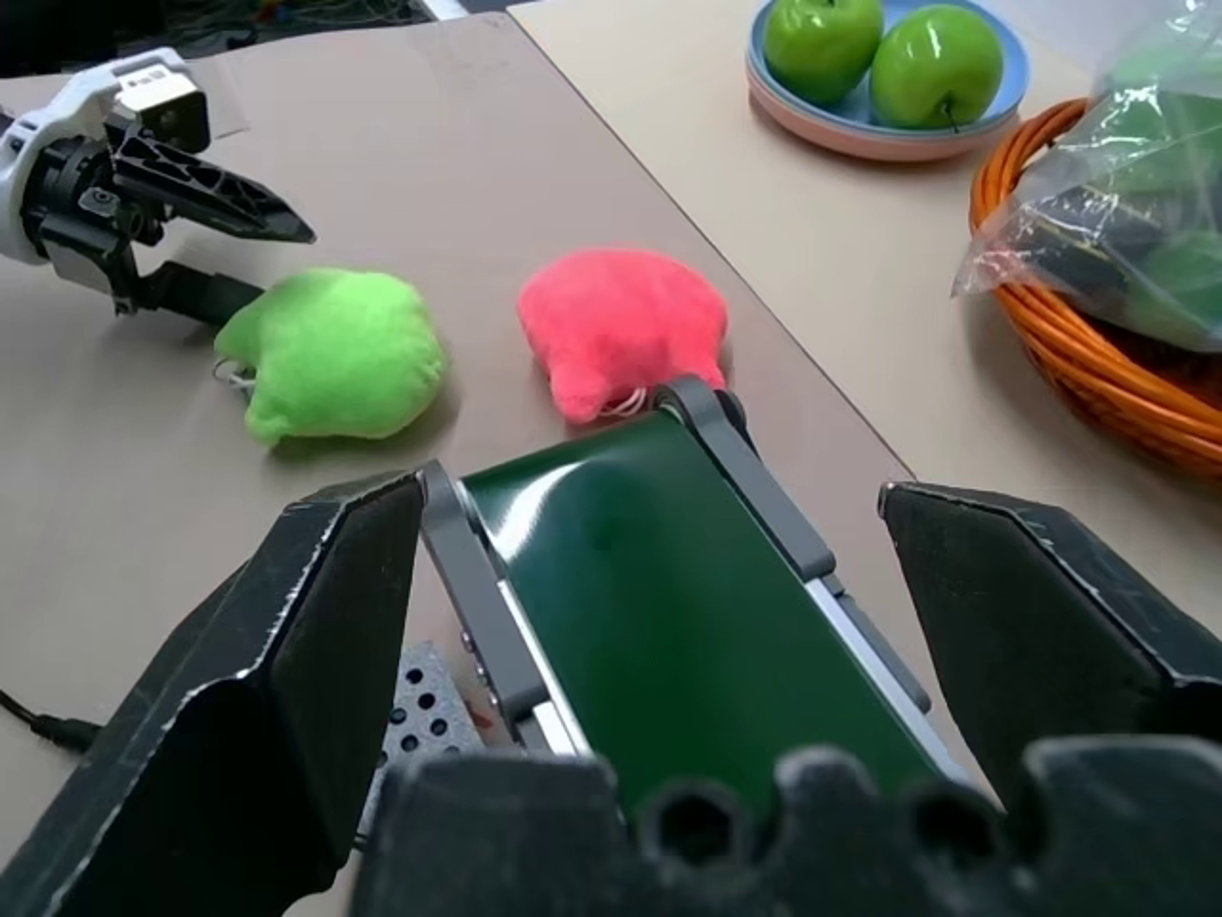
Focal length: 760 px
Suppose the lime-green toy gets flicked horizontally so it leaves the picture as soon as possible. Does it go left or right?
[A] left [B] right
A

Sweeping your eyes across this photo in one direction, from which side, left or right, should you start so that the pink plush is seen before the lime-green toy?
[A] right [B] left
A

